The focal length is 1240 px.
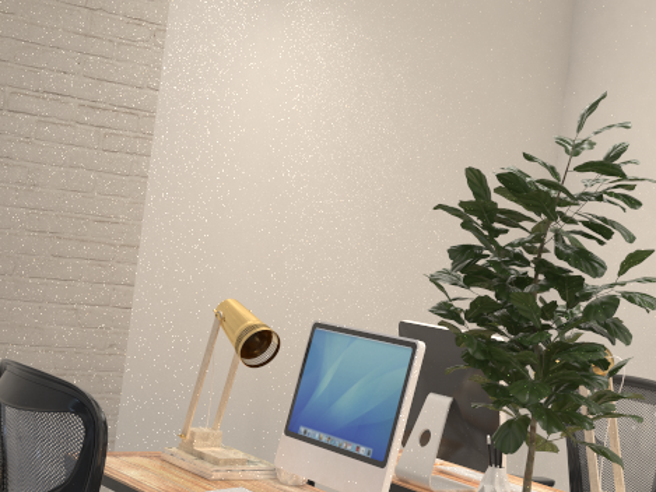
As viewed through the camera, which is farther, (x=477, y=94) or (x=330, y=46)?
(x=477, y=94)

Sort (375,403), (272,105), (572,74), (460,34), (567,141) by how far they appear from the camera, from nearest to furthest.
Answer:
(567,141)
(375,403)
(272,105)
(460,34)
(572,74)

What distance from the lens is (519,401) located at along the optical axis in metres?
2.34

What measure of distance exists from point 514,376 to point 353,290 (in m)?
2.45

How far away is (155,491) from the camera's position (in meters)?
3.33

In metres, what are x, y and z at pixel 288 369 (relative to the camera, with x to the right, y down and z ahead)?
(-0.15, 0.47, 4.80)

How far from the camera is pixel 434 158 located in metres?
5.13

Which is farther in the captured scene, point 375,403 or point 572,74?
point 572,74

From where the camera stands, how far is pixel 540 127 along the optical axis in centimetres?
546

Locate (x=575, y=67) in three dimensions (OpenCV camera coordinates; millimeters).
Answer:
(1112, -803, 5491)

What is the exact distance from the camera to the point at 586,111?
97.1 inches

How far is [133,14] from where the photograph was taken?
14.2 feet

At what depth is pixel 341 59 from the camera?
4836mm

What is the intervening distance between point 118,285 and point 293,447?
123 cm

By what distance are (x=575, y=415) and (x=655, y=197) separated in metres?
2.86

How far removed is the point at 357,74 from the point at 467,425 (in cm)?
171

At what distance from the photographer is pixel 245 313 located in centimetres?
361

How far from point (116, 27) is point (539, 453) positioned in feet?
8.56

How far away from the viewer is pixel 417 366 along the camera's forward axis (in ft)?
10.2

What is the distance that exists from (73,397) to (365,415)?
0.83 metres

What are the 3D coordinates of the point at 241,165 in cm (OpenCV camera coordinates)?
(-32, -30, 462)

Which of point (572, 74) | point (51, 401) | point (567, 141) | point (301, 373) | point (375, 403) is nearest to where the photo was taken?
point (567, 141)

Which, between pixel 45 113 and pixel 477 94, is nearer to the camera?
pixel 45 113
